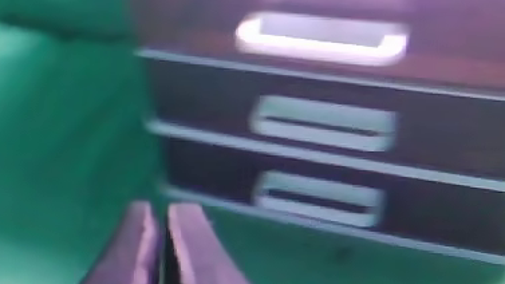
From end to end, how long is the white bar handle at pixel (320, 36), in millimetres?
114 millimetres
How far is the white bar handle at pixel (320, 36) from where the picture was taken, in millimetres?
449 millimetres
